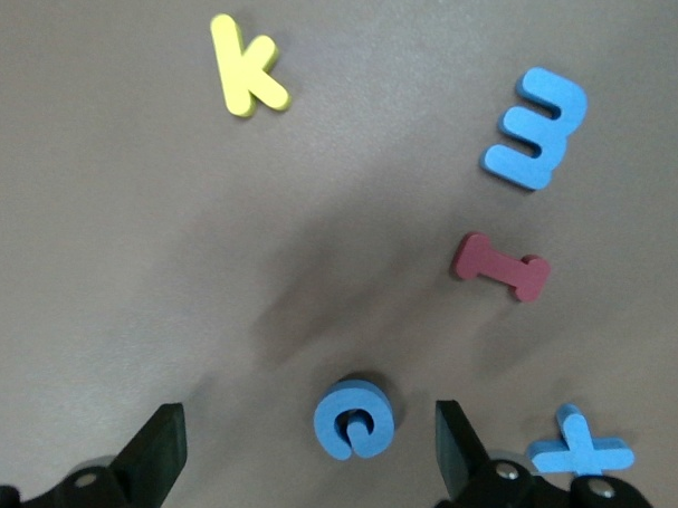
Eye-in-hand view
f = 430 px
[request] Need to know the nearer one: the spot at pixel (316, 47) or the spot at pixel (303, 470).
[reply] The spot at pixel (316, 47).
[request] What's the camera depth reading for the spot at pixel (461, 113)?
[reply] ~152 mm.
[request] What distance is there between the spot at pixel (461, 231) and the spot at pixel (342, 42)?
[reply] ~80 mm.
[request] Need depth of the spot at pixel (408, 212) from the camera.
[reply] ~160 mm.
[request] How far is the spot at pixel (303, 470) located from the spot at pixel (173, 309)?
[reply] ~87 mm.
[request] Depth reading at the spot at pixel (173, 309)?
[reply] ~172 mm.
[request] Estimate the distance from the camera to the spot at pixel (461, 231).
[reply] ~160 mm.
